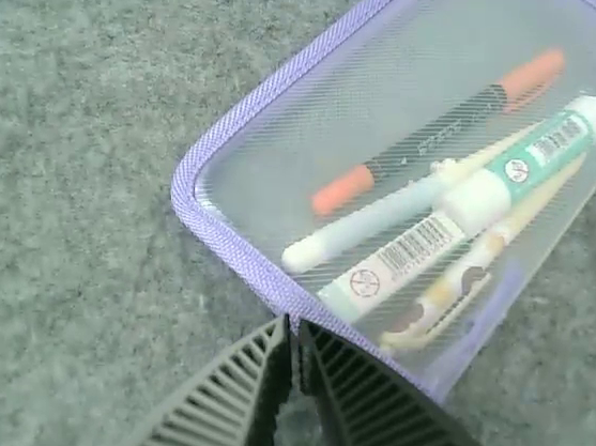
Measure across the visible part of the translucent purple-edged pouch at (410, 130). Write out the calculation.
Actual span ~ 13.5 cm
Edge pixels: (304, 49), (556, 241)
Apparent span = sqrt((556 - 304)**2 + (241 - 49)**2) = 317 px
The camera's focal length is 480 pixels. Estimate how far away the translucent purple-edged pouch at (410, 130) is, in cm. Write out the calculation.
Depth = focal length * actual span / apparent span = 480 * 13.5 / 317 = 20.4 cm
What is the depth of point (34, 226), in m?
0.175
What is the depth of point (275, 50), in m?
0.223
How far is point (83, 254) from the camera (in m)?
0.173
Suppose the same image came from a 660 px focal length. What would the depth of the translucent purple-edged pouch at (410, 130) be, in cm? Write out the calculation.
Depth = focal length * actual span / apparent span = 660 * 13.5 / 317 = 28.1 cm
